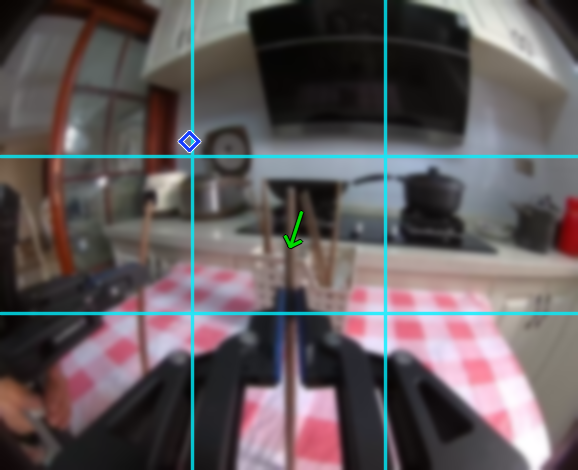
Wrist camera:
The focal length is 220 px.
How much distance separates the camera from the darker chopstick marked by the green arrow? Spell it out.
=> fourteen centimetres
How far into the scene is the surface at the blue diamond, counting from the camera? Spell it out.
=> one hundred twenty-six centimetres
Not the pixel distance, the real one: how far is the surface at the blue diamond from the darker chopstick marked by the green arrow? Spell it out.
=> one hundred forty-two centimetres
